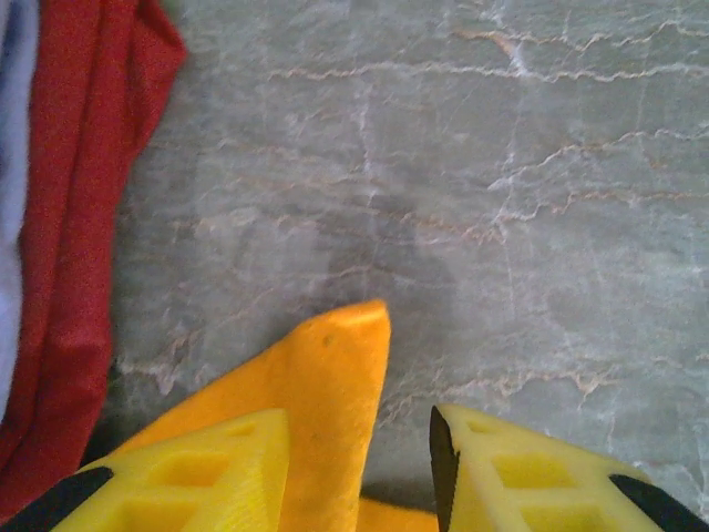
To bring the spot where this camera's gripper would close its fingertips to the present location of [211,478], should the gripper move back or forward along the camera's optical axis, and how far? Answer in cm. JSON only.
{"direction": "back", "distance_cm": 2.6}

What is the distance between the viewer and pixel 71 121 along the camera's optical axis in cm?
10.3

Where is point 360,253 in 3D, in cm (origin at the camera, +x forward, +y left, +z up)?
(12.6, -0.3, 0.4)

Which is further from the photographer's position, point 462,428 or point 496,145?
point 496,145

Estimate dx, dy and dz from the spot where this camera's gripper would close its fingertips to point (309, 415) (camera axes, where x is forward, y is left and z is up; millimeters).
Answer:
(18, 11, -3)

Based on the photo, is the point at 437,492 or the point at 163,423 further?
the point at 163,423

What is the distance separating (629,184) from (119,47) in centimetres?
14.1

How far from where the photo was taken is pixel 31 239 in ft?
0.335

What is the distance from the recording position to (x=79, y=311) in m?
0.115

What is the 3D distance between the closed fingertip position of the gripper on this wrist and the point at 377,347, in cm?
2.5

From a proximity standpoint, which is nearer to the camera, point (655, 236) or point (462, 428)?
point (462, 428)

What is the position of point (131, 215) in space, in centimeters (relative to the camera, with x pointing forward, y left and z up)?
(12.8, 6.4, 1.5)

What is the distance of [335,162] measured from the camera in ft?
0.409

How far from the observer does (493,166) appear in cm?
12.3

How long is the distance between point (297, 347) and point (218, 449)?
0.044m

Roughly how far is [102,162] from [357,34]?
0.077 metres

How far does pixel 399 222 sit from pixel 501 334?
1.74 inches

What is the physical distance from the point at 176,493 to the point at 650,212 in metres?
0.135

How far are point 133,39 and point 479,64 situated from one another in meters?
0.092

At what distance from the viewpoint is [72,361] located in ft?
0.383

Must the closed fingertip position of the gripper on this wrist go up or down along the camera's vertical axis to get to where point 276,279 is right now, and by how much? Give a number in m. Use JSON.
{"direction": "up", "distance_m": 0.031}

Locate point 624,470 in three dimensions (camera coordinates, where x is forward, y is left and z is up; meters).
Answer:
(0.063, -0.040, -0.030)

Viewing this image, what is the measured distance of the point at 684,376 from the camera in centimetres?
12.6

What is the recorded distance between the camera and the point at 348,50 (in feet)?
0.400

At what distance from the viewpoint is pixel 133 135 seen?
0.393 ft
